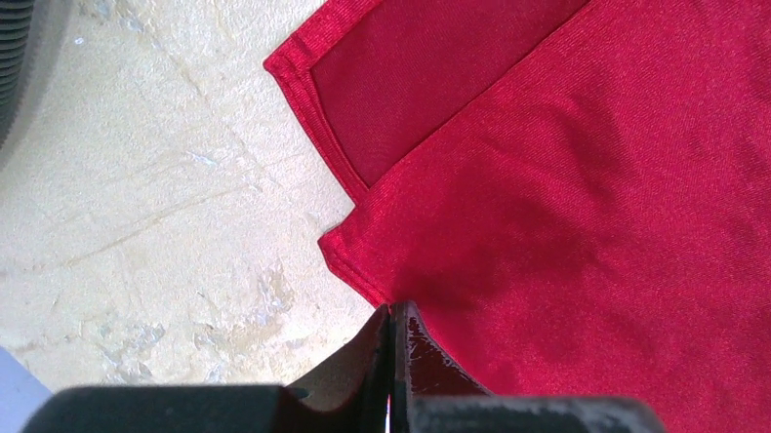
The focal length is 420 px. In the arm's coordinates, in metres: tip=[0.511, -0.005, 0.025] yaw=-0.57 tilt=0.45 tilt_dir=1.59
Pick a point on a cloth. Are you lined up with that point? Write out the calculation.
Cloth: at (590, 214)
Where the gripper would land: (401, 302)
Offset right in the image ≈ 0.058 m
Offset up in the image ≈ 0.042 m
Image right, in the arm's axes = (cos(yaw), sin(yaw)) = (cos(-0.57), sin(-0.57)) = (0.842, -0.540)
Image up, in the arm's axes = (-sin(yaw), cos(yaw)) = (0.540, 0.842)
Move = offset right × image right + offset up × image up = 0.058 × (0.842, -0.540) + 0.042 × (0.540, 0.842) = (0.072, 0.004) m
New position = tip + move = (0.511, -0.005) + (0.072, 0.004) = (0.583, -0.001) m
Distance to move = √(0.072² + 0.004²) = 0.072 m
Lined up (within 0.02 m)? 0.072 ≥ 0.02, so no
